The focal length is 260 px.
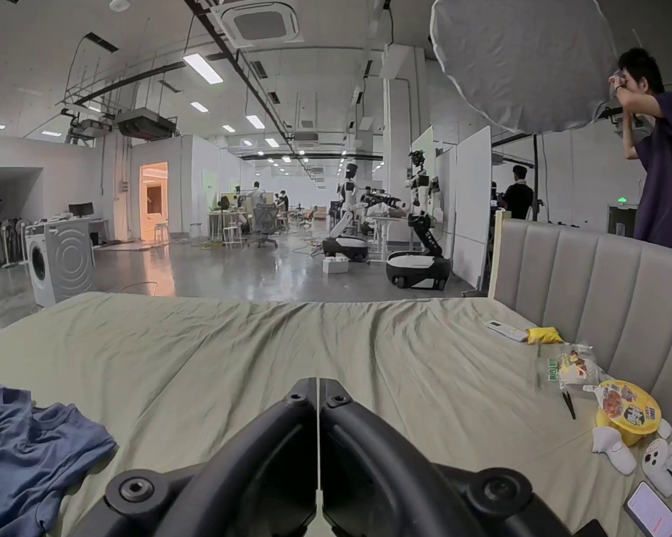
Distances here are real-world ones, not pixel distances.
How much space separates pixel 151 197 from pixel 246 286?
595.7 centimetres

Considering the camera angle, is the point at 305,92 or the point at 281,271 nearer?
the point at 281,271

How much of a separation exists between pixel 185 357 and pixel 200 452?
0.31 metres

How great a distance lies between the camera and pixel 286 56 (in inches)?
205.47

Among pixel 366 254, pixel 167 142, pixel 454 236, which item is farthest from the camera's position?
pixel 167 142

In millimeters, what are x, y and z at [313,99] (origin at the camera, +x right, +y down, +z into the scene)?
(-609, -5037, 6772)

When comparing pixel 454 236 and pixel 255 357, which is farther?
pixel 454 236

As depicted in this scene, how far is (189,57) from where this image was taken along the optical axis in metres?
2.84

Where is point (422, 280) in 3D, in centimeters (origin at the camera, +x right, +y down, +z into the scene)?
(93.4, 13.0, 272.5)

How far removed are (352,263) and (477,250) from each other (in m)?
1.96

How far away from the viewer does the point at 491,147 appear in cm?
215.2

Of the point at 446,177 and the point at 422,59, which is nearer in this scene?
the point at 446,177

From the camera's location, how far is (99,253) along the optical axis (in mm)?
4491

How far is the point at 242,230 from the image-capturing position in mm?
5783

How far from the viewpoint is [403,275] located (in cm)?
276.8

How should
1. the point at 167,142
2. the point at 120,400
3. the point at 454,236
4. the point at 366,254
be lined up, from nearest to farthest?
1. the point at 120,400
2. the point at 454,236
3. the point at 366,254
4. the point at 167,142

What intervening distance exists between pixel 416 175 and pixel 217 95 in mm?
6535

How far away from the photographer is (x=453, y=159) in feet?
10.51

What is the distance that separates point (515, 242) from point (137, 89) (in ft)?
28.27

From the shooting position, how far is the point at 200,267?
12.238 ft

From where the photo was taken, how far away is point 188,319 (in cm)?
76.5

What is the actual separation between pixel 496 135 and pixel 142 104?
11.04 m

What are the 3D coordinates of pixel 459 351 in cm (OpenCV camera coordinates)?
(33.2, 22.1, 63.7)
